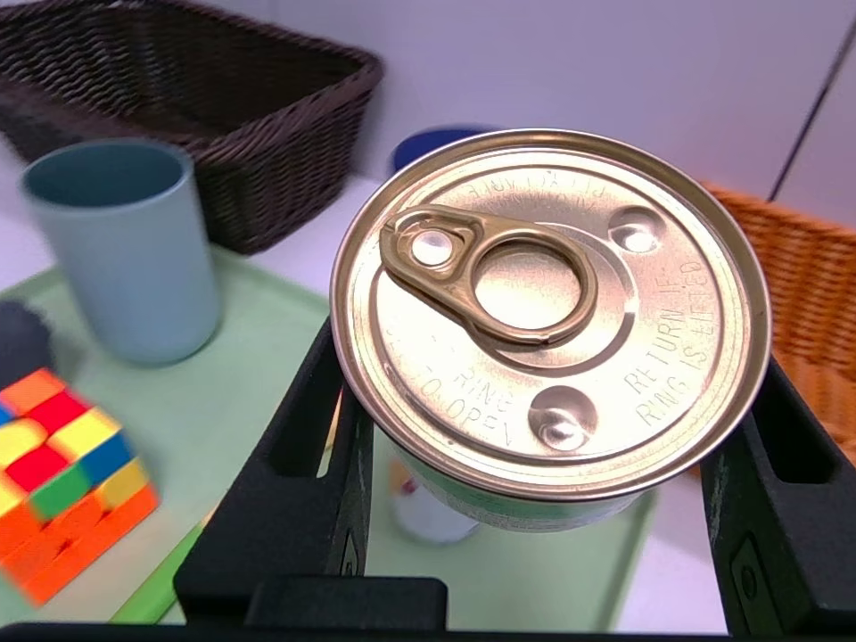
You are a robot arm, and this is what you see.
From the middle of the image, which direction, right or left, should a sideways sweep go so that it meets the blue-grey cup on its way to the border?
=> Left
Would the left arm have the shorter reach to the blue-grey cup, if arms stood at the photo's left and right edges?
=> Yes
